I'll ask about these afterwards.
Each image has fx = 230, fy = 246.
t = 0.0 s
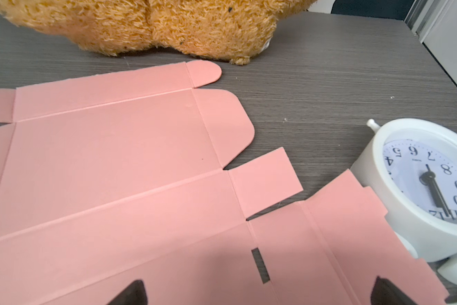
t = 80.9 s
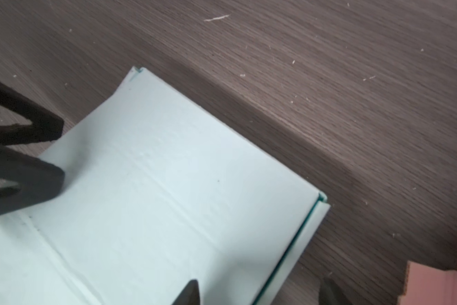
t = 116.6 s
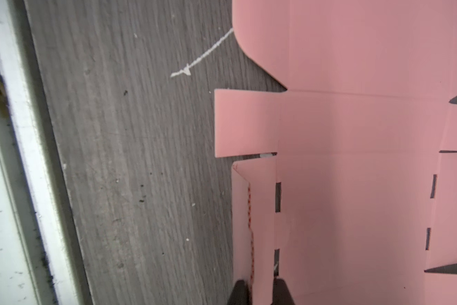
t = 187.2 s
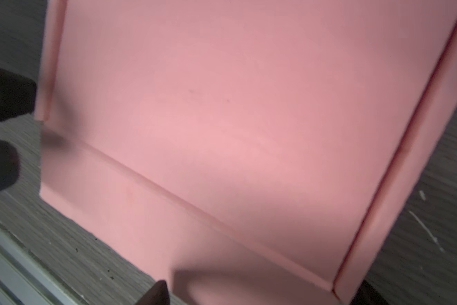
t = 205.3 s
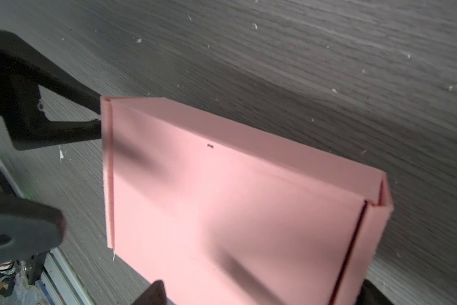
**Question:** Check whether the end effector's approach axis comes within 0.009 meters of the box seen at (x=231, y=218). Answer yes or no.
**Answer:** No

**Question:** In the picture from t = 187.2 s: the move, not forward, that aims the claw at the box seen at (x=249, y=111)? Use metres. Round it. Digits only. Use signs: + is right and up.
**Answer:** 0.00, 0.07

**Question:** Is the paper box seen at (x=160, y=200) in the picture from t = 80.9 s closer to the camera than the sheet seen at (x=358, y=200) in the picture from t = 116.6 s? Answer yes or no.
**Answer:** Yes

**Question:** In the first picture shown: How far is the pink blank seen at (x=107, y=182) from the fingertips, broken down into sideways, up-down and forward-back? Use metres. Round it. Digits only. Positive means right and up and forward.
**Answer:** -0.10, 0.00, 0.07

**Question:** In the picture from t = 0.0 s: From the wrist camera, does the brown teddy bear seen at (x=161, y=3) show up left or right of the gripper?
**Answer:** left

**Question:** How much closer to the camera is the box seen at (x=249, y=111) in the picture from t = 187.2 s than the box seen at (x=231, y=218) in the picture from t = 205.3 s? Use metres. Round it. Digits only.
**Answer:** 0.03

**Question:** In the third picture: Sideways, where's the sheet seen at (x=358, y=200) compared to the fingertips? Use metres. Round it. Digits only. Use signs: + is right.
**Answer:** 0.08

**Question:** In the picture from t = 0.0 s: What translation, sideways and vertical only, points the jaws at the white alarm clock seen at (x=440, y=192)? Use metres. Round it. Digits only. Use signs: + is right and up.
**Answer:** 0.11, 0.00

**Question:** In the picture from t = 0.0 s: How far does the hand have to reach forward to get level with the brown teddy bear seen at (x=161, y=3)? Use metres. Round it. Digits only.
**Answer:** 0.16

